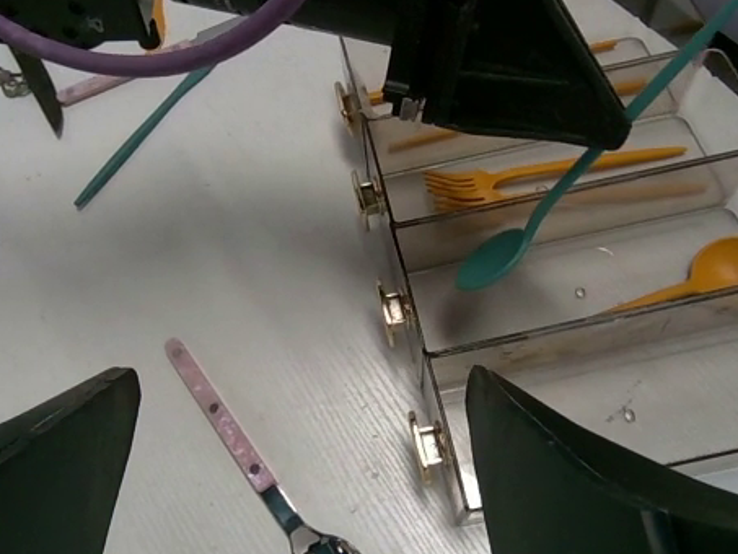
Query: please estimate depth for pixel (23,224)
[a] 2.290 m
[b] 0.457 m
[c] 1.338 m
[d] 0.782 m
Result: b
Query: please estimate depth for pixel (339,142)
[a] 0.743 m
[b] 0.473 m
Result: b
Query: please estimate depth for pixel (685,153)
[a] 0.447 m
[b] 0.632 m
Result: a
Query: please estimate depth for pixel (217,365)
[a] 0.749 m
[b] 0.395 m
Result: b
Query: please estimate depth for pixel (580,302)
[a] 0.401 m
[b] 0.262 m
Result: a
Query: please estimate depth for pixel (189,439)
[a] 0.806 m
[b] 0.374 m
[c] 1.740 m
Result: b
Query: how far is it pixel (685,153) to pixel (217,365)
[a] 0.747 m
[b] 0.342 m
Result: b
Query: Give the depth of pixel (5,269) relative to the camera.
[a] 0.439 m
[b] 0.202 m
Result: a
